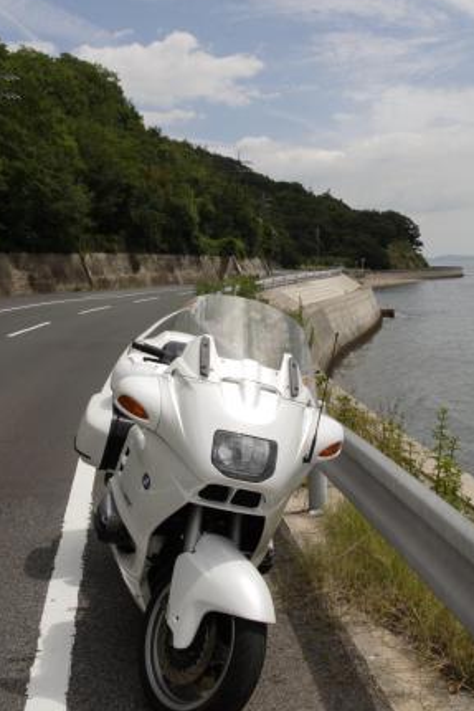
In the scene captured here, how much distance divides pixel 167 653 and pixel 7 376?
8.55 metres

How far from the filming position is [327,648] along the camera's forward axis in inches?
144

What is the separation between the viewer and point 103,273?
48393 millimetres

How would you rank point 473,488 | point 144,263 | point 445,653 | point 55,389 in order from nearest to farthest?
1. point 445,653
2. point 473,488
3. point 55,389
4. point 144,263

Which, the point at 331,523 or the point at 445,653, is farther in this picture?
the point at 331,523

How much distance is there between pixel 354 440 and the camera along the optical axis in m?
4.38

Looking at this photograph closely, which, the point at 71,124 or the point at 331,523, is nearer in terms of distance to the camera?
the point at 331,523

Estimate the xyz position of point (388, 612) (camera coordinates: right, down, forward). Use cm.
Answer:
(75, 127, 395)

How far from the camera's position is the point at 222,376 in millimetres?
3227

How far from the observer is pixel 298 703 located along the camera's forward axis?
3.21 metres

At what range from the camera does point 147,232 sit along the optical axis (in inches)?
2272

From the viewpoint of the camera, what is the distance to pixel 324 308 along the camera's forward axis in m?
35.9

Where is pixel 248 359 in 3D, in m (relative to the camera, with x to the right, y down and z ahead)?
(0.05, 0.02, 3.49)

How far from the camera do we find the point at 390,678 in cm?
339

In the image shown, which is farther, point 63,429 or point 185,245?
point 185,245

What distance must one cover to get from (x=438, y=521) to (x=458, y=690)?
2.48 ft

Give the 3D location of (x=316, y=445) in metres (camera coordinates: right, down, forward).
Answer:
(0.33, 0.38, 3.31)

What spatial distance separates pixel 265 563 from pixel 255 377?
2.98ft

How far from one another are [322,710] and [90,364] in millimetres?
9643

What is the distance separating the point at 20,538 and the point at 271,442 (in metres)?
2.56

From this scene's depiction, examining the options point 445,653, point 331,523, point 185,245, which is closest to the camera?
point 445,653

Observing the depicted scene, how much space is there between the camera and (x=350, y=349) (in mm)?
37227

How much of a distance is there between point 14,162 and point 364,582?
35.9m
